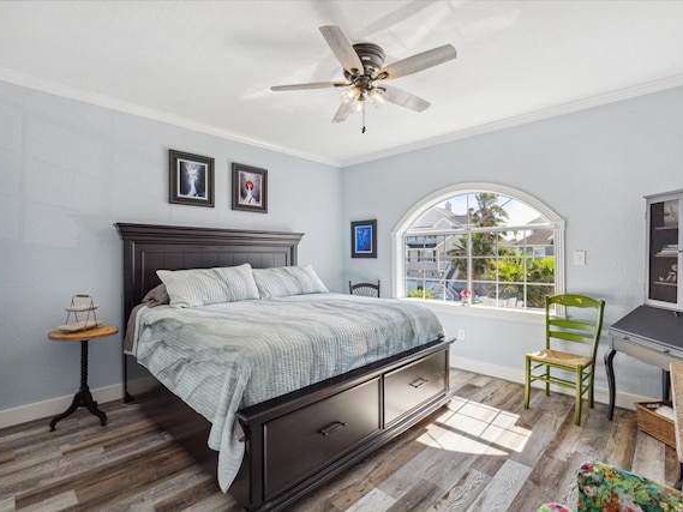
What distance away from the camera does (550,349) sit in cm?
340

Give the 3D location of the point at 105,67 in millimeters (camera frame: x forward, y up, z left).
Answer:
(2563, 1378, 1733)

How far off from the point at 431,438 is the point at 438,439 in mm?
49

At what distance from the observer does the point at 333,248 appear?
5194mm

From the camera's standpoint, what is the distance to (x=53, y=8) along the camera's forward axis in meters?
1.95

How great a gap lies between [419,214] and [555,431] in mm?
2662

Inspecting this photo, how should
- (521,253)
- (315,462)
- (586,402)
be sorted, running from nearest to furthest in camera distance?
(315,462)
(586,402)
(521,253)

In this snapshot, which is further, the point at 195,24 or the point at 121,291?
the point at 121,291

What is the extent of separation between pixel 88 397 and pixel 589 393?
159 inches

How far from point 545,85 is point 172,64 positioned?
288 cm

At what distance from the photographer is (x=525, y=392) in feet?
10.2

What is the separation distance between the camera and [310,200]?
488 centimetres

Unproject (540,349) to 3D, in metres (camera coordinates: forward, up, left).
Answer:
(3.54, -0.91, -1.93)

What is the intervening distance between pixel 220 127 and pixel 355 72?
2.10 metres

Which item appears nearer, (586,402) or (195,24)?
(195,24)

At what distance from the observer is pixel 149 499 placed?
187 centimetres

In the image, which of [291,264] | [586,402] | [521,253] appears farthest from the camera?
[291,264]

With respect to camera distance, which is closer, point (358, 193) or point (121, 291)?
point (121, 291)

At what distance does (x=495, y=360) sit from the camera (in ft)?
12.6

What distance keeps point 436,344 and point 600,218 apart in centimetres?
185

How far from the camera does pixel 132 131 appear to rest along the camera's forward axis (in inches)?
128

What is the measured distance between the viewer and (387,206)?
476 centimetres

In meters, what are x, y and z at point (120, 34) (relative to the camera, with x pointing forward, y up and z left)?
(2.18, 1.38, 1.37)
